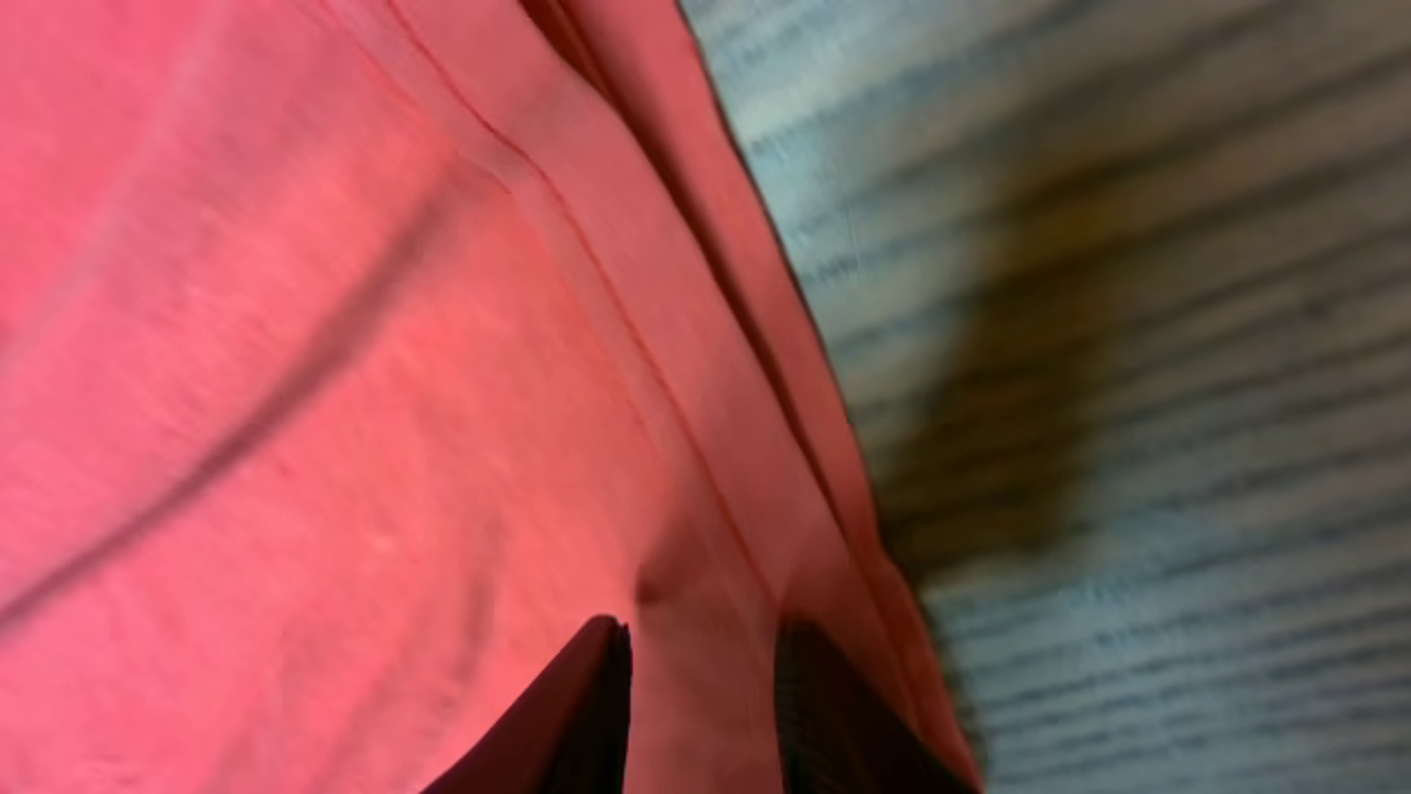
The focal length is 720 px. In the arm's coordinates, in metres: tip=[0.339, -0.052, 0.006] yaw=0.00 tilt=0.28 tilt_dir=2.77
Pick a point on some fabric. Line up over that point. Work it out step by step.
Fabric: at (424, 409)
Spot straight below the gripper: (719, 603)
Error right in the picture ≈ -0.048 m
Error up in the picture ≈ 0.025 m
Picture right, in the arm's axes = (cos(yaw), sin(yaw)) = (cos(0.00), sin(0.00)) = (1.000, 0.000)
Picture up, in the arm's axes = (-sin(yaw), cos(yaw)) = (0.000, 1.000)
Move = error right · picture right + error up · picture up = -0.048 · (1.000, 0.000) + 0.025 · (0.000, 1.000) = (-0.048, 0.025) m
New position = tip + move = (0.339, -0.052) + (-0.048, 0.025) = (0.291, -0.027) m
Length of the move = √((-0.048)² + 0.025²) = 0.054 m
Lined up before moving (within 0.02 m)? 0.054 ≥ 0.02, so no
